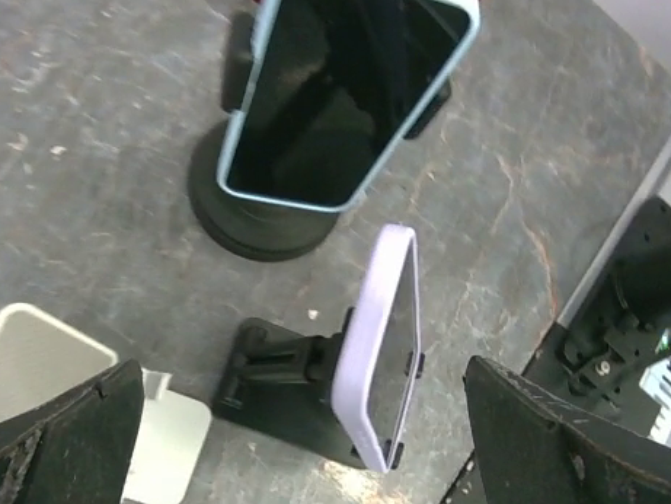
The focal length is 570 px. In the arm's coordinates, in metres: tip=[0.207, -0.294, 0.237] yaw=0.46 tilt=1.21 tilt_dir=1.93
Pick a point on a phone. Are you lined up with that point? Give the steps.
Phone: at (364, 31)
Where the gripper would land if lowered straight down: (210, 439)
Gap right in the image ≈ 0.024 m
Gap up in the image ≈ 0.125 m
Image right, in the arm's axes = (cos(yaw), sin(yaw)) = (cos(0.46), sin(0.46)) = (0.896, 0.444)
Image up, in the arm's axes = (-sin(yaw), cos(yaw)) = (-0.444, 0.896)
Move = gap right · image right + gap up · image up = 0.024 · (0.896, 0.444) + 0.125 · (-0.444, 0.896) = (-0.034, 0.123) m
Goal = tip + move = (0.207, -0.294) + (-0.034, 0.123) = (0.173, -0.171) m
Distance to move = √((-0.034)² + 0.123²) = 0.128 m
Lined up (within 0.02 m)? 0.128 ≥ 0.02, so no
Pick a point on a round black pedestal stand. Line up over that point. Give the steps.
Round black pedestal stand: at (267, 232)
Where the gripper would land if lowered straight down: (210, 439)
Gap right in the image ≈ 0.029 m
Gap up in the image ≈ 0.137 m
Image right, in the arm's axes = (cos(yaw), sin(yaw)) = (cos(0.46), sin(0.46)) = (0.896, 0.444)
Image up, in the arm's axes = (-sin(yaw), cos(yaw)) = (-0.444, 0.896)
Move = gap right · image right + gap up · image up = 0.029 · (0.896, 0.444) + 0.137 · (-0.444, 0.896) = (-0.035, 0.136) m
Goal = tip + move = (0.207, -0.294) + (-0.035, 0.136) = (0.172, -0.158) m
Distance to move = √((-0.035)² + 0.136²) = 0.140 m
Lined up already (within 0.02 m)? 0.140 ≥ 0.02, so no
